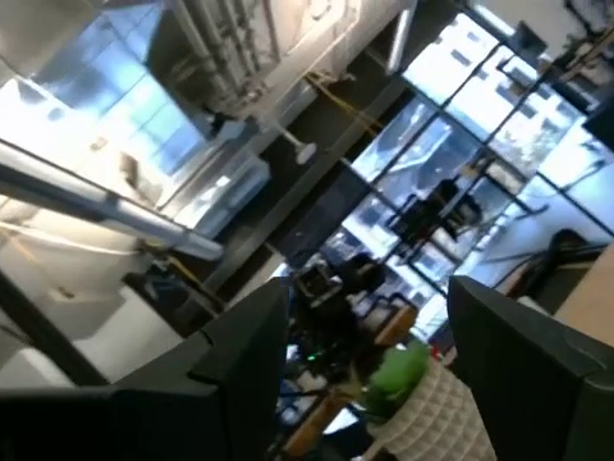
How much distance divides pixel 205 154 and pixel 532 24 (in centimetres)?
251.1

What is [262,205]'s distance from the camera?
12.372ft

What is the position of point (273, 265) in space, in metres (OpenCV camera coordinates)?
(-0.291, 0.311, 3.711)

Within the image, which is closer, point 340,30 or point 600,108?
point 600,108

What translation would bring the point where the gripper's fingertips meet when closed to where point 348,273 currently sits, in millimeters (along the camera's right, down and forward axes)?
(44, 45, 510)

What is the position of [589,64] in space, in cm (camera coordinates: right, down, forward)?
(175.2, -103.0, 242.6)

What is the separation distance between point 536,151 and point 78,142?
10.306ft

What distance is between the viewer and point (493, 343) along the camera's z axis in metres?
0.08

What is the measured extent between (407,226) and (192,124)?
5.607 ft

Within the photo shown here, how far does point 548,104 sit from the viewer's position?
3.11 meters

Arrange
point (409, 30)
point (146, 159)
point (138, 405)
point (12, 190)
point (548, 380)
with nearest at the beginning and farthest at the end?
1. point (138, 405)
2. point (548, 380)
3. point (12, 190)
4. point (146, 159)
5. point (409, 30)

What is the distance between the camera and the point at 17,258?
8.268 feet

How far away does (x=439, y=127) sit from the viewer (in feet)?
11.35

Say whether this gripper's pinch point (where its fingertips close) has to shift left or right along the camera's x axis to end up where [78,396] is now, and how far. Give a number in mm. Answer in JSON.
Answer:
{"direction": "left", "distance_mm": 38}

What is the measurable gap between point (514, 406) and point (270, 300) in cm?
5.2

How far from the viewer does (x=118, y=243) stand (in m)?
3.29

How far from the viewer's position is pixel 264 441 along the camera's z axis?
83 millimetres

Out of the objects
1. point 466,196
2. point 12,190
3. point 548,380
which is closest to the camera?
point 548,380

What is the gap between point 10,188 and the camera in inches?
65.59

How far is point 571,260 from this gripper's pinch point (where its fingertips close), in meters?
0.73

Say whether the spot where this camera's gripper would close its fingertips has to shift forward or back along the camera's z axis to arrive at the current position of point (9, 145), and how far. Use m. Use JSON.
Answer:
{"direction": "forward", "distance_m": 1.517}

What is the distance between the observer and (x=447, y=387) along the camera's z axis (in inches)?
21.39

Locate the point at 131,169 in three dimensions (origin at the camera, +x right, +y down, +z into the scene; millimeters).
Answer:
(-1195, -416, 2925)

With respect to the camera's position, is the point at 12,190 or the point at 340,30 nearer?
the point at 12,190

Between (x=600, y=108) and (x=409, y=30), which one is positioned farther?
(x=409, y=30)

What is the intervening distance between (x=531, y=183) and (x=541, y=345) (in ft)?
11.12

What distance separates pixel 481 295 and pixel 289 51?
3.44 meters
